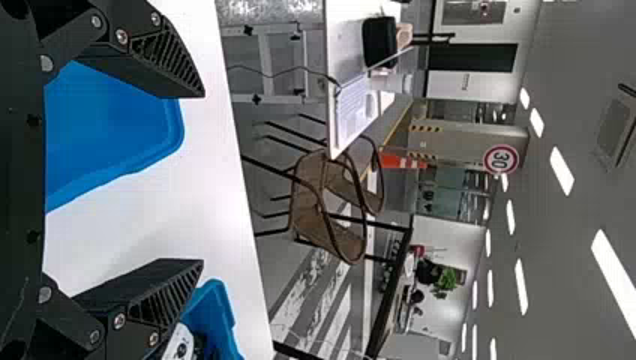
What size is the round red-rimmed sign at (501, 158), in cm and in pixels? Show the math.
Physical size ~ 42.9 cm
Endpoints: (501, 144), (501, 173)
Apparent size = 173 - 144 = 29 px
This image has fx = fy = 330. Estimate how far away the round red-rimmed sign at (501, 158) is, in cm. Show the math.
Distance = focal length * physical size / apparent size = 330 * 42.9 / 29 = 488.2 cm
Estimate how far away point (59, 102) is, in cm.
31.8
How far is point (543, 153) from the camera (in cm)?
588.2
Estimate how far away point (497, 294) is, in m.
7.509
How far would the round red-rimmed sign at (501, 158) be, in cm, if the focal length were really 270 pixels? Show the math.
Distance = focal length * physical size / apparent size = 270 * 42.9 / 29 = 399.4 cm
